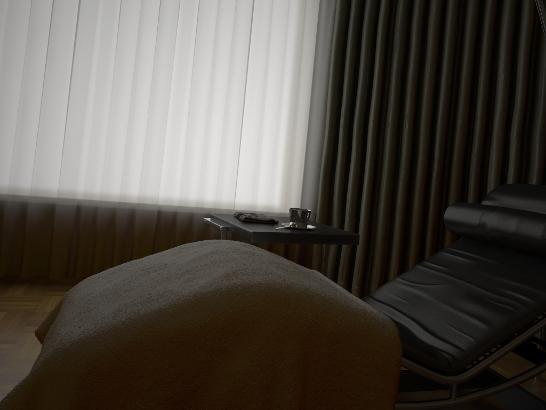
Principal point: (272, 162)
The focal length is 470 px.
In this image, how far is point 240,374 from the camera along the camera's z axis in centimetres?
100

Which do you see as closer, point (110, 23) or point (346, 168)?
point (110, 23)

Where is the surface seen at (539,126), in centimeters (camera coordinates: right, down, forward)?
(136, -18, 240)

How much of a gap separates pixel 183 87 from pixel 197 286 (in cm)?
191

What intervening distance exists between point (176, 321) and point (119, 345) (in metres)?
0.12

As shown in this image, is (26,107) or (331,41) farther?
(331,41)

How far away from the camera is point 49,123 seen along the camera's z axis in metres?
2.59

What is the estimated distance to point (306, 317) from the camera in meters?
1.06

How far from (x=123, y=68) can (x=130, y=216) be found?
853 mm

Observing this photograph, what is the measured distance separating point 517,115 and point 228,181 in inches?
64.8

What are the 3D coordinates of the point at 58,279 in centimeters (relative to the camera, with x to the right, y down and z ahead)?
(-124, 68, 273)

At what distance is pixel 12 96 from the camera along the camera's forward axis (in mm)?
2553

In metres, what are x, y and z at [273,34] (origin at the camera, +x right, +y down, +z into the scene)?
(0.00, -0.80, 2.95)

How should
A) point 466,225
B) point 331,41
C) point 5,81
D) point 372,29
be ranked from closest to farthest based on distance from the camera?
point 466,225 → point 5,81 → point 372,29 → point 331,41

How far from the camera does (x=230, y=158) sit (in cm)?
288

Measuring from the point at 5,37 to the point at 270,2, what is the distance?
1.51 m

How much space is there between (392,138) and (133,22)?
1.64 m

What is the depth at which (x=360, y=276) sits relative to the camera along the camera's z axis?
275 centimetres

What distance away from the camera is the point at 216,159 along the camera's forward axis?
2.88 meters

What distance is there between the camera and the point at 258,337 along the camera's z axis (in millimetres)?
1020

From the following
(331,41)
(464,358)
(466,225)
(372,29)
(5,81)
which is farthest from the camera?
(331,41)

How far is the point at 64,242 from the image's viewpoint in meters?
2.60

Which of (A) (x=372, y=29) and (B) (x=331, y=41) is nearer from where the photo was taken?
(A) (x=372, y=29)
